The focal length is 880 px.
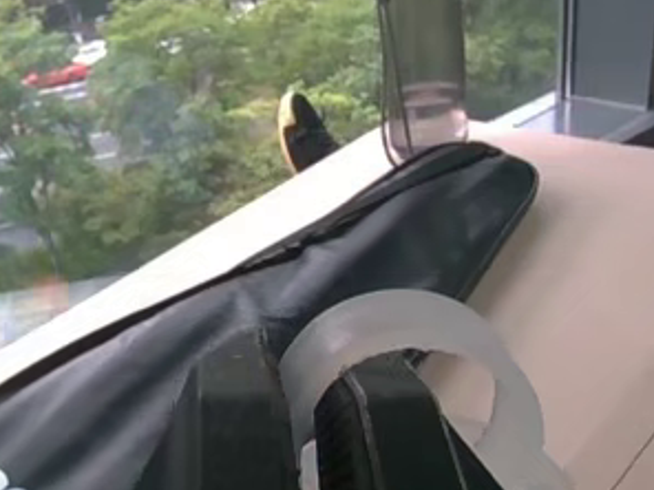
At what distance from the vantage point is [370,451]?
0.074m

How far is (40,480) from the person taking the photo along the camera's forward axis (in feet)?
1.166

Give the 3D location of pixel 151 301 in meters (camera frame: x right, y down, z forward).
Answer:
(-0.098, 0.032, 0.482)

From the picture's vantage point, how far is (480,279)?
1.768ft

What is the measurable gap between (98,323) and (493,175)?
0.940 ft

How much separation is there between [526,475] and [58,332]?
16.08 inches

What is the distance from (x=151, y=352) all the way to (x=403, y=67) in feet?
1.162

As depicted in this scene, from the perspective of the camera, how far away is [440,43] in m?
0.687

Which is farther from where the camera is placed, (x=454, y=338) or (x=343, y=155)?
(x=343, y=155)

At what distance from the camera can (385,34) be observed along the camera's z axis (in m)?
0.699

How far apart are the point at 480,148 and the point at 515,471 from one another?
54.2 centimetres

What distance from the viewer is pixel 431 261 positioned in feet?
1.690

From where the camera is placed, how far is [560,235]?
58.9 cm

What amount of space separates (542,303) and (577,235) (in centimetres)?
8.4

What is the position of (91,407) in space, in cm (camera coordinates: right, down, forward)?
(-11.0, 7.6, 39.7)

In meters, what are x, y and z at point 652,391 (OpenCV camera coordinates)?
(0.160, 0.074, 0.452)

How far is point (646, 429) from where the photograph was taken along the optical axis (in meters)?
0.427

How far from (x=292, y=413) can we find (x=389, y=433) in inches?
0.74

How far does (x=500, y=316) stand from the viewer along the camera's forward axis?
51.1 cm
